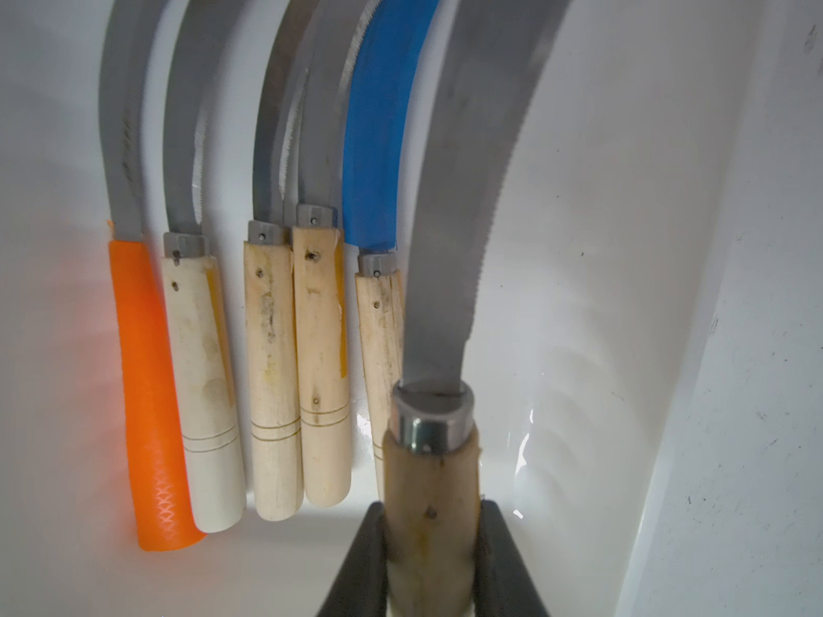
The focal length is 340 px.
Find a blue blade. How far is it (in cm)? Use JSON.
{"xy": [383, 69], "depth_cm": 14.2}
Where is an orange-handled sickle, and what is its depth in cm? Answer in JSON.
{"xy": [157, 470], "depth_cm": 17.1}
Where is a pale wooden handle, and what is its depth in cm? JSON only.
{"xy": [191, 284], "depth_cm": 15.5}
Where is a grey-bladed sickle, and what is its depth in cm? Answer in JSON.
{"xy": [133, 24], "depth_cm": 13.8}
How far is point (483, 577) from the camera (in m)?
0.068
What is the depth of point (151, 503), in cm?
17.3
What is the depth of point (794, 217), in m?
0.178
